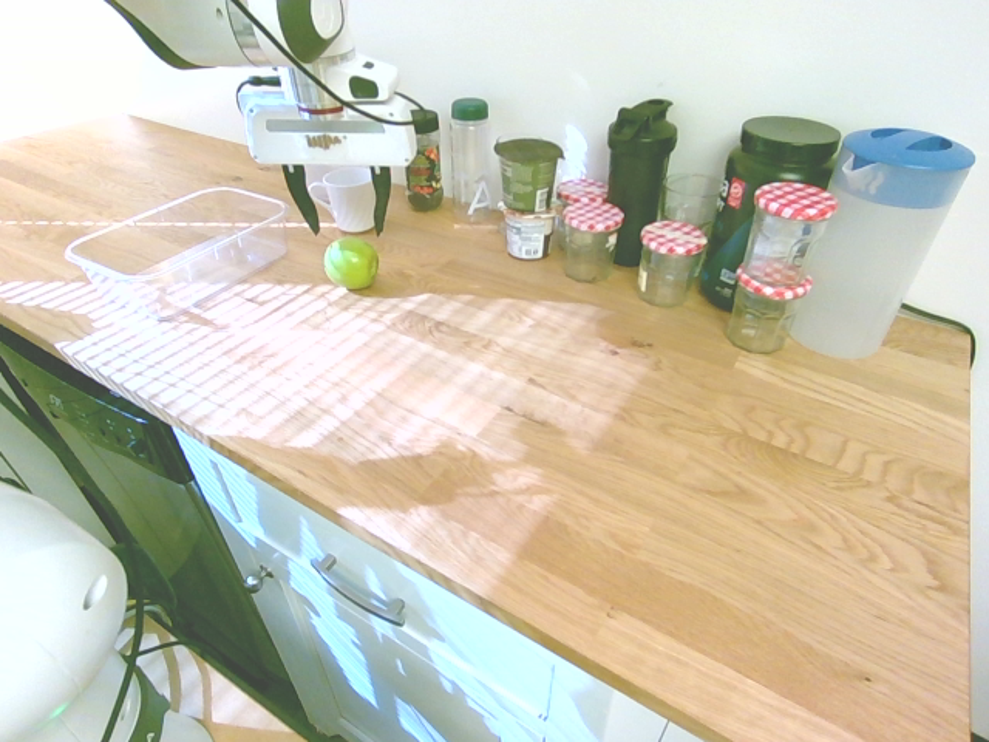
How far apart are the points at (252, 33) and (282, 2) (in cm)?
4.0
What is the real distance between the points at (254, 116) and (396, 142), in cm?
16.7
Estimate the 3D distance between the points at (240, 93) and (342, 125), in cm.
12.4
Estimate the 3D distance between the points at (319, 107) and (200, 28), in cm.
15.1
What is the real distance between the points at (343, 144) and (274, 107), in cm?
8.5
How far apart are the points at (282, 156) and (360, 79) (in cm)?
14.7
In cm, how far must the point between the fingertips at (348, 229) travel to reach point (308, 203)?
6.0
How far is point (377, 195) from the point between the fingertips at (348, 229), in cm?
7.3
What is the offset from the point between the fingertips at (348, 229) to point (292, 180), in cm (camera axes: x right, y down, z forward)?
-5.8, -5.0, -4.9
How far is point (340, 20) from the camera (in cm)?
59.6
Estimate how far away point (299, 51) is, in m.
0.558
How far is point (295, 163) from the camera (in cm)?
74.2
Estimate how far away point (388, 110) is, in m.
0.679
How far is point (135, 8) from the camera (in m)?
0.518
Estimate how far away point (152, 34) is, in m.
0.550
